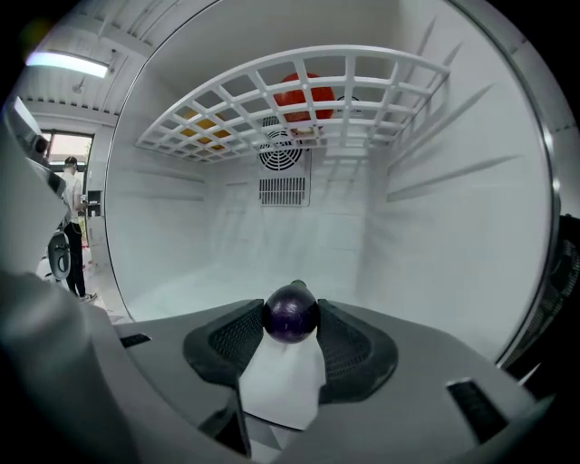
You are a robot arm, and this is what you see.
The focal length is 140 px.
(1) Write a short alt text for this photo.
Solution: A gripper holds a shiny dark purple object inside a white, fridge-like compartment with a rack above.
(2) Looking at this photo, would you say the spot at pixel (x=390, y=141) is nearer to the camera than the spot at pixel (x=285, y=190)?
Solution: Yes.
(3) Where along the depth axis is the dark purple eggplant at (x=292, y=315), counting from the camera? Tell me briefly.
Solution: That's 9.4cm.
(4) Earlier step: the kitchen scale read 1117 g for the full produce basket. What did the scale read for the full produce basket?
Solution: 1117 g
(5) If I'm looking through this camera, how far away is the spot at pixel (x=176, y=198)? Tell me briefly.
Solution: The camera is 20.8cm from the spot at pixel (x=176, y=198).
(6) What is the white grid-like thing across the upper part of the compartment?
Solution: A wire-style shelf or rack
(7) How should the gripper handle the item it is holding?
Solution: Keep a gentle but steady grip so the smooth, rounded item is neither squashed nor dropped.
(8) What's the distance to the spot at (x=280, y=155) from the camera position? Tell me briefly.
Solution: About 22.0cm from the camera.
